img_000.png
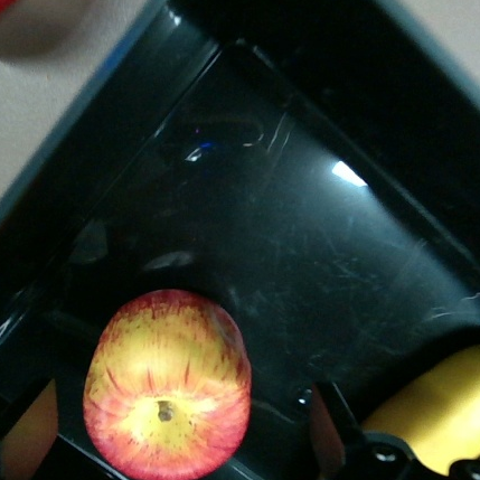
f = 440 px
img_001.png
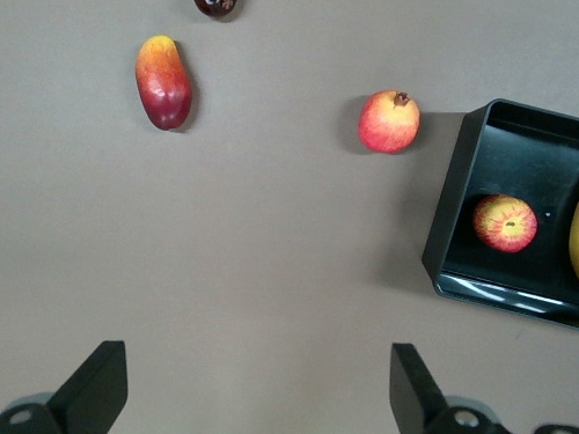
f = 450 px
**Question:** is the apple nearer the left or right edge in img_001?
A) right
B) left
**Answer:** A)

